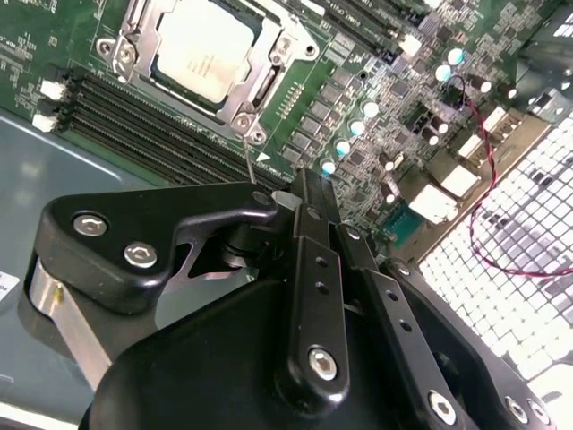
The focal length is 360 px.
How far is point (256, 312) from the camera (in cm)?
7.6
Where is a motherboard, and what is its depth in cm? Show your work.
Pixel: (177, 90)
Edge pixels: (32, 123), (520, 123)
Size in the image = 520 - 32 = 488 px
Actual size: about 26.4 cm
Depth = focal length * actual size / size in the image = 360 * 26.4 / 488 = 19.5 cm
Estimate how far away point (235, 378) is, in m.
0.060
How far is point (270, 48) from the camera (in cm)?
18.3
